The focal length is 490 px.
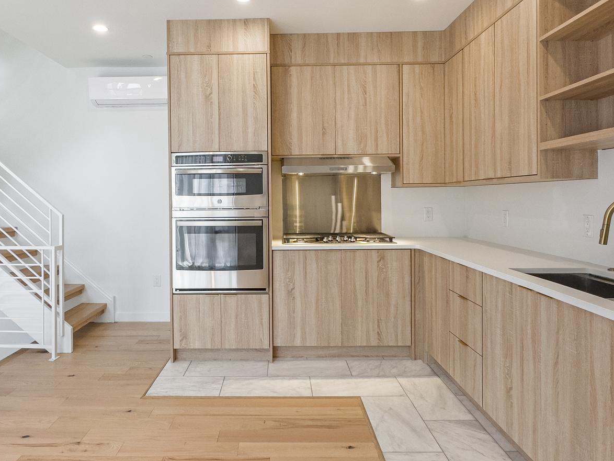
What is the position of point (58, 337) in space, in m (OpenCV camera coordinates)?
(-1.96, 0.83, 3.75)

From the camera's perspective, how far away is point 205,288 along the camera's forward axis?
11.7 ft

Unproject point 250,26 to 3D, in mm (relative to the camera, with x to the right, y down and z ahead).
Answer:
(-414, -1463, 3417)

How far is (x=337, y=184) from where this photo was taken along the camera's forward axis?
4.23m

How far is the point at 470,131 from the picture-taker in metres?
3.45

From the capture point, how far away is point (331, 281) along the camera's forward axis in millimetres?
3629

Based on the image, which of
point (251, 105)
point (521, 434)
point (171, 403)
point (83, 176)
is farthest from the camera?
point (83, 176)

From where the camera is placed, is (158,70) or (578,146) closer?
(578,146)

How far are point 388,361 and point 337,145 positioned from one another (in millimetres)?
1654

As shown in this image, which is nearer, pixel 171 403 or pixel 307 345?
pixel 171 403

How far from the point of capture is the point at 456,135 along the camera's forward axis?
12.2ft

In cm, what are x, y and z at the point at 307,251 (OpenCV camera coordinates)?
(-1, 15, 361)

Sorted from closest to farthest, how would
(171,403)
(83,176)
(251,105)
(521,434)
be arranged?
(521,434)
(171,403)
(251,105)
(83,176)

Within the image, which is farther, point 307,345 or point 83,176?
point 83,176

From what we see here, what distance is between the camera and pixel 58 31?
11.4 feet

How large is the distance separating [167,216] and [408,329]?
2.43 m

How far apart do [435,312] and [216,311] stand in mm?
1527

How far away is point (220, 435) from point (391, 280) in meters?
1.67

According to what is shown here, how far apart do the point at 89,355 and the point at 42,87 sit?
2.63 metres

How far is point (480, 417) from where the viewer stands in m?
2.85

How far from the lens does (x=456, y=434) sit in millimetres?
2672

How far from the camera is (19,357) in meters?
3.69

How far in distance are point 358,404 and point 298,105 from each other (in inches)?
84.9
